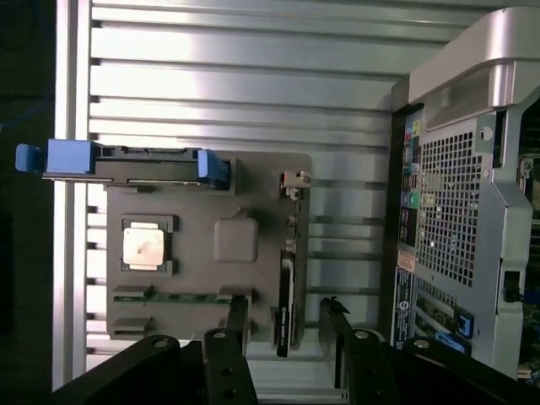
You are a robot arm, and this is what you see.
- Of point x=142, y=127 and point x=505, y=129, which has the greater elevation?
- Point x=505, y=129
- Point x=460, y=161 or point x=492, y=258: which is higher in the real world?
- Point x=492, y=258
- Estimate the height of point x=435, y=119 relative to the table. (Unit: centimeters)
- Approximately 7.4 cm
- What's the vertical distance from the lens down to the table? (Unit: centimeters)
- Approximately 36.5 cm
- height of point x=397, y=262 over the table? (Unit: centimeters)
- Approximately 1.7 cm
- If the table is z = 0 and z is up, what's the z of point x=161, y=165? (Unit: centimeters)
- Approximately 15.6 cm
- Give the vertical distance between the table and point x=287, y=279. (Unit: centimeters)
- Approximately 8.1 cm
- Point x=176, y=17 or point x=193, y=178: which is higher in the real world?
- Point x=193, y=178
